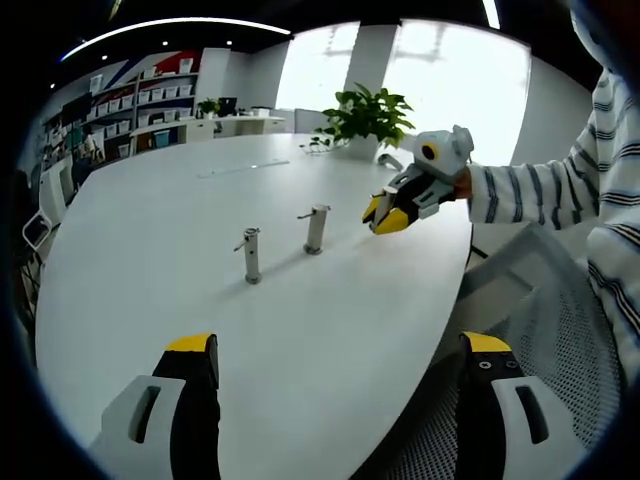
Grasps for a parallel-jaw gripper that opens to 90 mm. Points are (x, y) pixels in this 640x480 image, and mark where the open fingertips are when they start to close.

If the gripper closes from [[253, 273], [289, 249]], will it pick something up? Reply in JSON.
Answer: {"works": false, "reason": "slips"}

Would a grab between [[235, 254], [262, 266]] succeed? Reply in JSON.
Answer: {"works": true}

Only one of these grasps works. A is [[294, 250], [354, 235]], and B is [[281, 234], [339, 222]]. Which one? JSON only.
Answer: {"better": "B", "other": "misses"}

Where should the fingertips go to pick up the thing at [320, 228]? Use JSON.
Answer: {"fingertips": [[304, 223], [324, 236]]}

